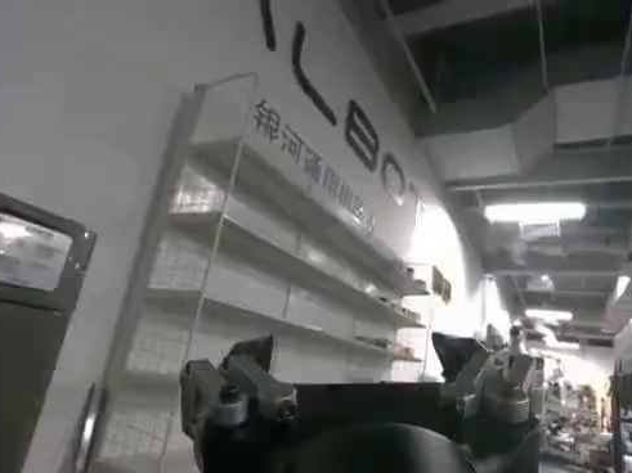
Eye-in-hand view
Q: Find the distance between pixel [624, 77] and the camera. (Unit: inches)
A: Somewhere near 162.4 inches.
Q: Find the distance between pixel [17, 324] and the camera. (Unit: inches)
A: Somewhere near 23.5 inches.
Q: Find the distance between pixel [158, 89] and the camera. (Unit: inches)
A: Somewhere near 73.6 inches.
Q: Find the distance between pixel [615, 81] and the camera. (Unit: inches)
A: Somewhere near 165.1 inches.
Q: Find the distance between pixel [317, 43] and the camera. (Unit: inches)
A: Somewhere near 120.6 inches.
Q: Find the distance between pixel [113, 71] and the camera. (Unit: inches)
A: Somewhere near 66.4 inches.
